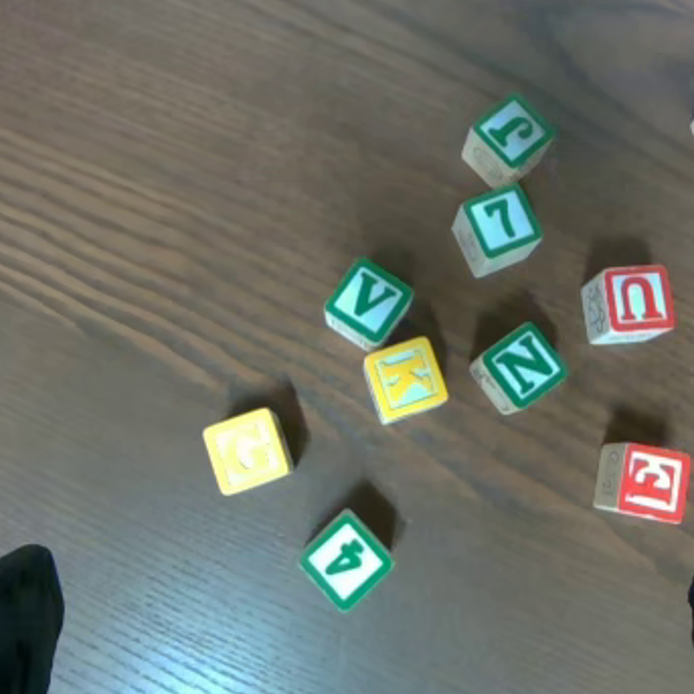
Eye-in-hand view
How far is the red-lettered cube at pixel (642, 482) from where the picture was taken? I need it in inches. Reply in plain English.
The camera's distance to the red-lettered cube at pixel (642, 482) comes out to 11.1 in.
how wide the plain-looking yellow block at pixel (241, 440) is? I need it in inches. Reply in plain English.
The plain-looking yellow block at pixel (241, 440) has a width of 1.3 in.
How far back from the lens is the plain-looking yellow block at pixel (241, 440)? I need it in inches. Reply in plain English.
Relative to the camera, the plain-looking yellow block at pixel (241, 440) sits at a depth of 11.1 in.
